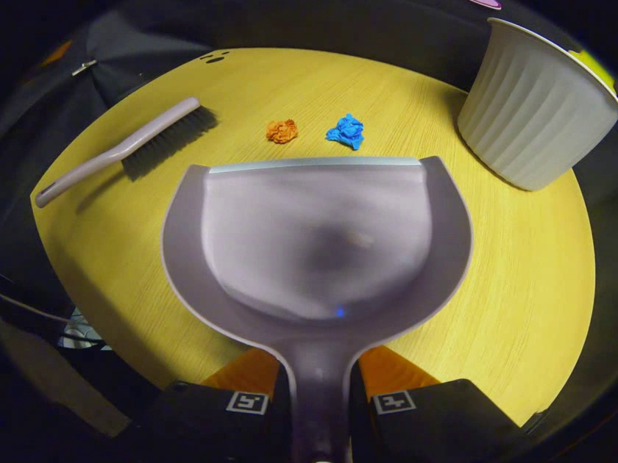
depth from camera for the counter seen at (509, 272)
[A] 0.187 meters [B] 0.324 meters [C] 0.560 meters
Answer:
A
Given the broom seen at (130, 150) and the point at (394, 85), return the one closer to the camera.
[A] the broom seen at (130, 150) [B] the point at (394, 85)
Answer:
A
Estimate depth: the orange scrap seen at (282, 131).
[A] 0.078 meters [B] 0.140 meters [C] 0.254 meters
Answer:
C
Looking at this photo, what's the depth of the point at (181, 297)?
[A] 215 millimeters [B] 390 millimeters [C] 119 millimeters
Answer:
C
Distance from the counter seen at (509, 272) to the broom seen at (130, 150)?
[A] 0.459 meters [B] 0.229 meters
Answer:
A
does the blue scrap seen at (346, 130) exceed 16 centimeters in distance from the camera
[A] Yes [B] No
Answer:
A
